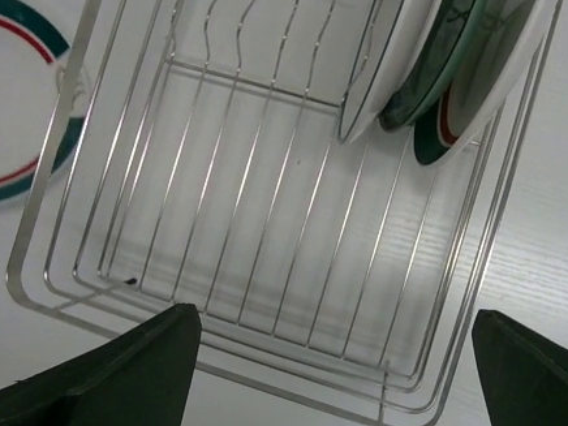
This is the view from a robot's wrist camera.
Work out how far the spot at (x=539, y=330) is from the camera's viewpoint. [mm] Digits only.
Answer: 389
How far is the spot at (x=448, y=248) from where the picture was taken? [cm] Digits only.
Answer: 41.3
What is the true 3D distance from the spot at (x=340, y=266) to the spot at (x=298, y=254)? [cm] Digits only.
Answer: 3.7
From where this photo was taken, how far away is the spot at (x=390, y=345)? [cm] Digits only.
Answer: 41.4
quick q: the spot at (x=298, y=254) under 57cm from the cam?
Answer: yes
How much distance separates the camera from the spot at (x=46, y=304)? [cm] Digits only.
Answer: 48.1
